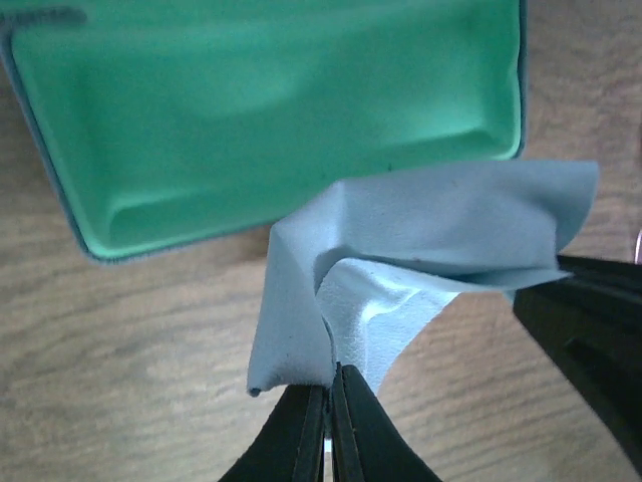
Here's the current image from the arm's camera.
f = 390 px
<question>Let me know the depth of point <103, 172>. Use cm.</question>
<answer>12.1 cm</answer>
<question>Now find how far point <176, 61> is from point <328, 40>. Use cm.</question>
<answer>5.1 cm</answer>
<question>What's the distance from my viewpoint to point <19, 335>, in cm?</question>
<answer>12.9 cm</answer>
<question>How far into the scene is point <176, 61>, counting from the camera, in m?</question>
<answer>0.122 m</answer>
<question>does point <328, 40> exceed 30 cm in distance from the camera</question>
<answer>nope</answer>
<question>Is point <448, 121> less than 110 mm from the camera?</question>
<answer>nope</answer>
